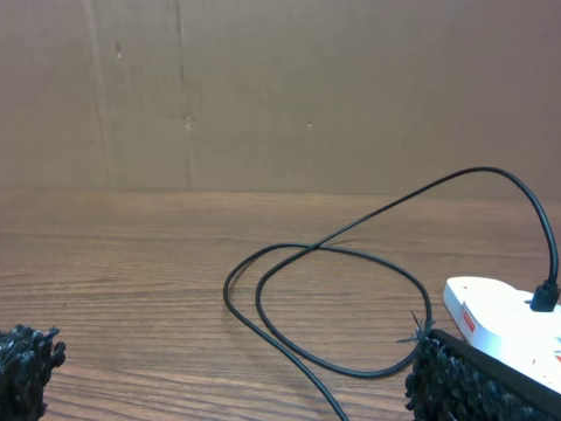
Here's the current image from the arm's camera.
Question: Should you shift left or right to be lined up with the strip located at (503, 315)?
Answer: Right

Question: What is the remaining forward travel for the fingers to reach the strip located at (503, 315)? A rough figure will do.
Answer: 0.15m

